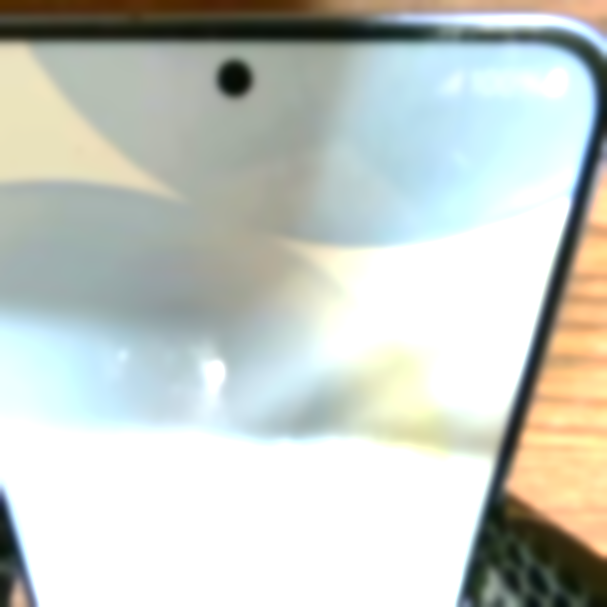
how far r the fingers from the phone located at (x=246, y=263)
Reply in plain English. 4.9 cm from the fingertips.
